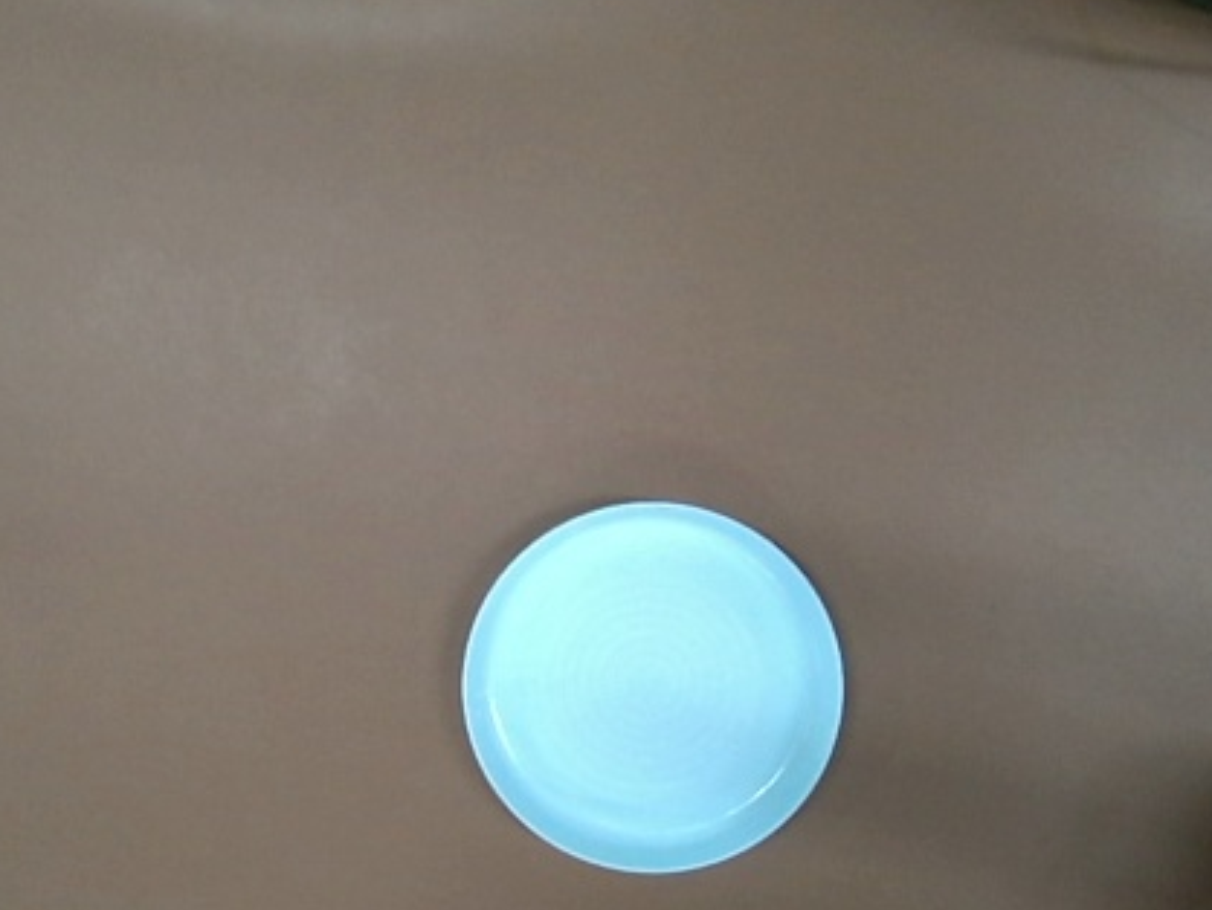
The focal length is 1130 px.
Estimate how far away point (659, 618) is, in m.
0.563
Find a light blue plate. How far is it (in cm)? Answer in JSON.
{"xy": [653, 670], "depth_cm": 56.6}
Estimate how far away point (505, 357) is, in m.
0.566
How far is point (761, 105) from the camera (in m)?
0.542
